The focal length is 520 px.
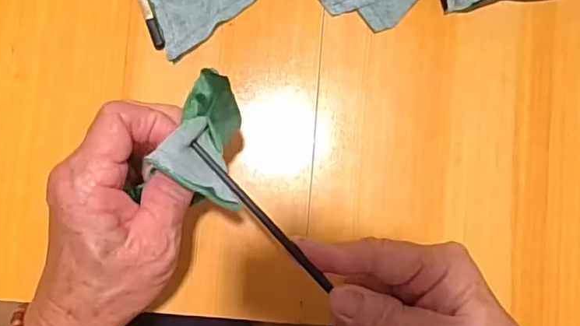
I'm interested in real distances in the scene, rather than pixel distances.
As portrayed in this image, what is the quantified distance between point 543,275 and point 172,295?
0.253 metres

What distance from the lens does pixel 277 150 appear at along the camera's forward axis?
35.8 centimetres

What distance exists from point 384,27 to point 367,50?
20 millimetres

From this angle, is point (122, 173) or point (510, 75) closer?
point (122, 173)

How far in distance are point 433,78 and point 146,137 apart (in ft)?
0.664

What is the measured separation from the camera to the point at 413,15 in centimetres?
36.4

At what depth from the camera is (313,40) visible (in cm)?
36.4

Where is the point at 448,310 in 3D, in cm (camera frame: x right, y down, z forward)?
(8.1, 7.6, 26.9)

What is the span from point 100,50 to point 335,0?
16.5 centimetres

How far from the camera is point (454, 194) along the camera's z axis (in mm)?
361

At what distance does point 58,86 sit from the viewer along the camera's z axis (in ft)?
1.163

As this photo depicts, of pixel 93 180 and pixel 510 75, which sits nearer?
pixel 93 180

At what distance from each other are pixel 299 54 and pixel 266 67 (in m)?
0.025

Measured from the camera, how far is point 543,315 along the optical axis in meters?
0.359

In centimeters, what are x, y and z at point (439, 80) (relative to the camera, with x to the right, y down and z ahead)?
(10.4, -5.8, 36.5)

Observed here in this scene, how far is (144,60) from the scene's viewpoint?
1.175 feet

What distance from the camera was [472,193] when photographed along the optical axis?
36.2 cm

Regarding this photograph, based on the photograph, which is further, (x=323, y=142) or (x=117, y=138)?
(x=323, y=142)

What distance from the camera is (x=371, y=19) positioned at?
14.24 inches

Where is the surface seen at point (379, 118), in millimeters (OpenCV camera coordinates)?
(62, -31, 362)

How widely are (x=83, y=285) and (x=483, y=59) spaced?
29.2cm
